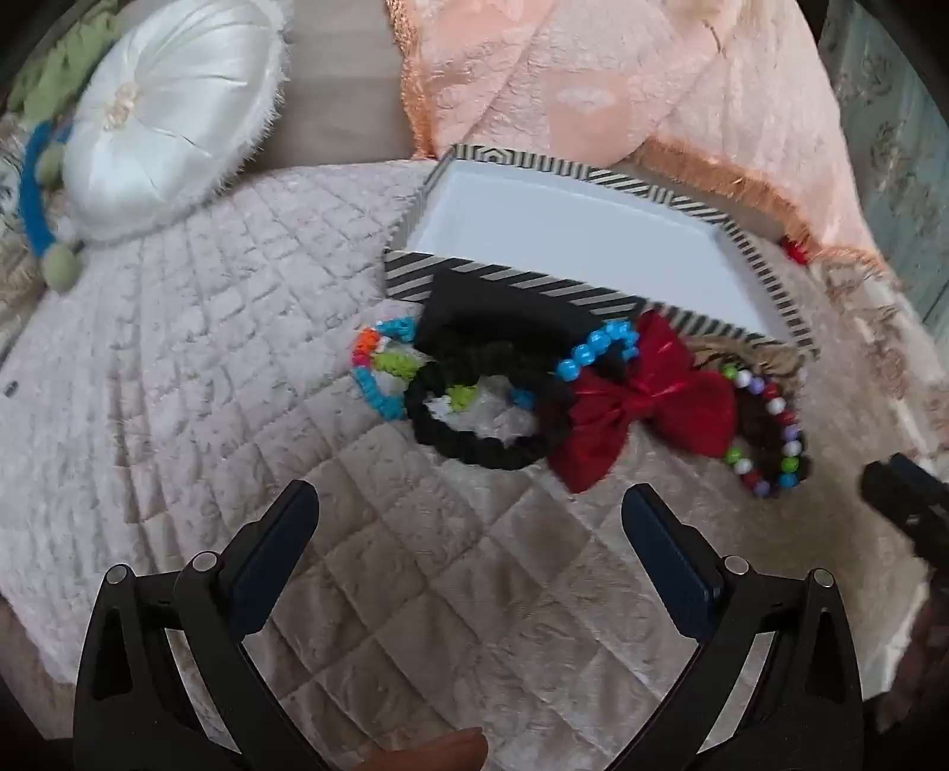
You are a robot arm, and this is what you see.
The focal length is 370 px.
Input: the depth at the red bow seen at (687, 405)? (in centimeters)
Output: 15.6 cm.
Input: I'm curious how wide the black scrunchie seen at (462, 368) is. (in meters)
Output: Approximately 0.067 m.
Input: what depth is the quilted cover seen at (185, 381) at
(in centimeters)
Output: Depth: 16.9 cm.
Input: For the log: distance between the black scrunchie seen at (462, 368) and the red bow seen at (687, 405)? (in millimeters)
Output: 111 mm or so.
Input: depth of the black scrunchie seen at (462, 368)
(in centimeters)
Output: Depth: 16.2 cm.
